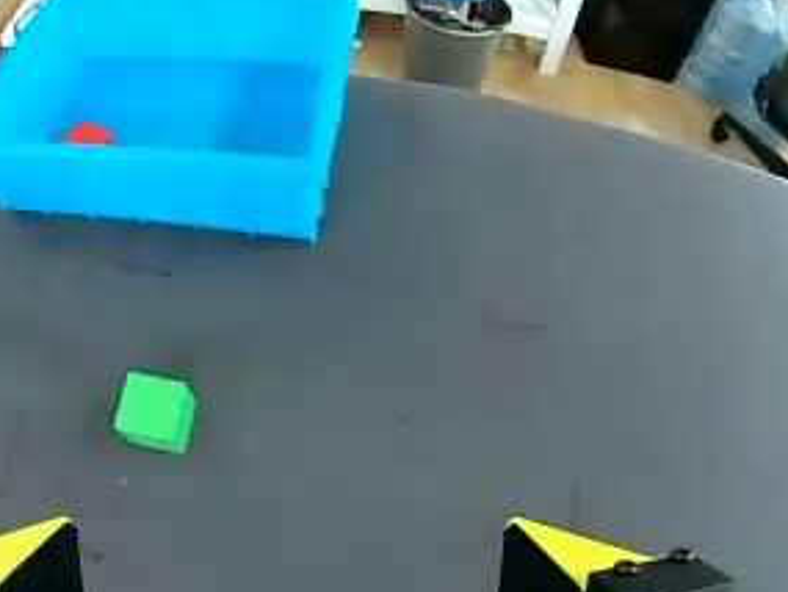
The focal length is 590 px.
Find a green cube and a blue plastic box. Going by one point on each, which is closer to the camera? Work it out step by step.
Green cube: pixel (156, 413), depth ≈ 26.4 cm
Blue plastic box: pixel (217, 78), depth ≈ 39.2 cm
Comparison: 26.4 < 39.2
Answer: green cube
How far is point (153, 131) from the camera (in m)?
0.374
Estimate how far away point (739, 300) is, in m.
0.319
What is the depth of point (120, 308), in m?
0.320
